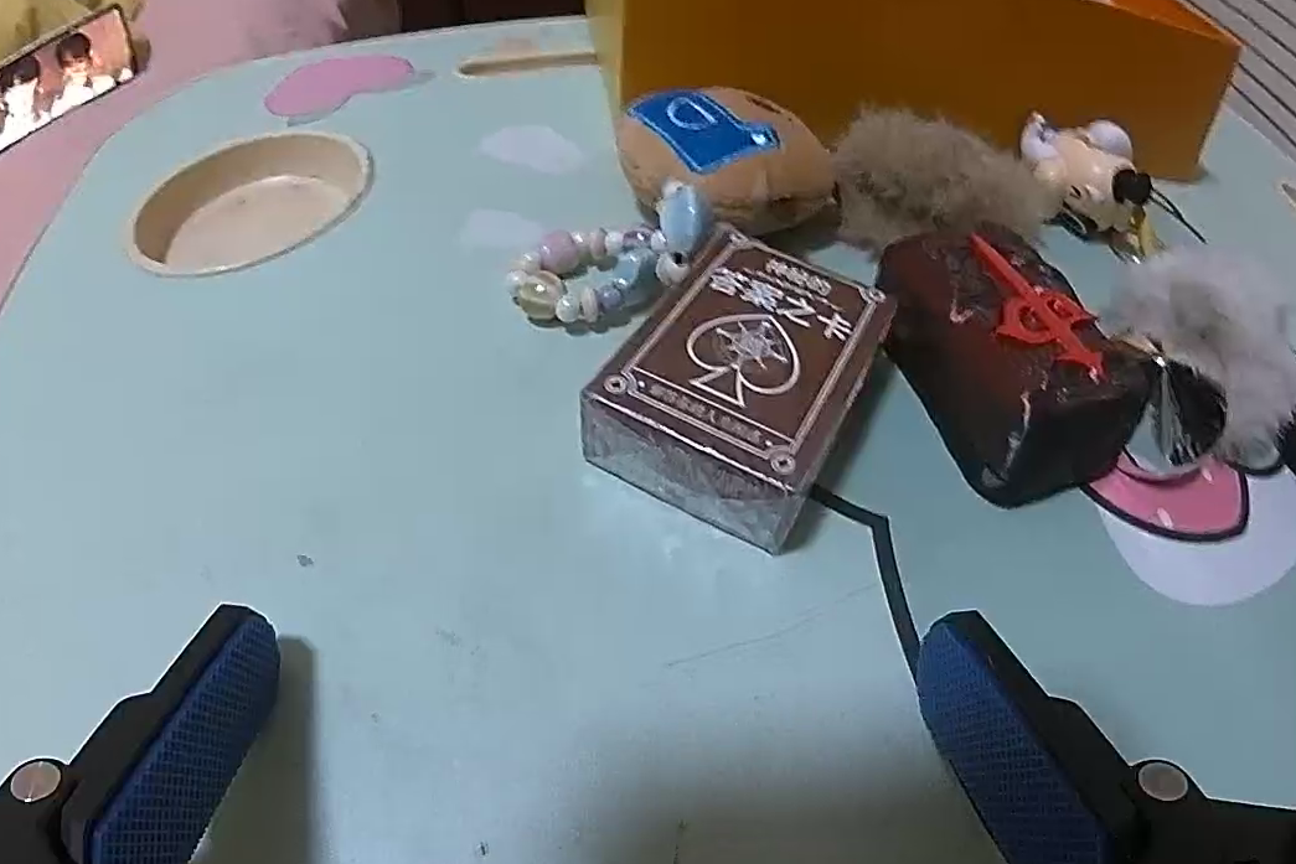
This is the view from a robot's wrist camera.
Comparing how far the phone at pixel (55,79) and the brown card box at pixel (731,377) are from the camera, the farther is the phone.
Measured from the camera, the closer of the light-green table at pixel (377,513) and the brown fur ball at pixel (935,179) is the light-green table.
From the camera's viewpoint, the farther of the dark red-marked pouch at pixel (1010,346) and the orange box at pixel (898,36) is the orange box.
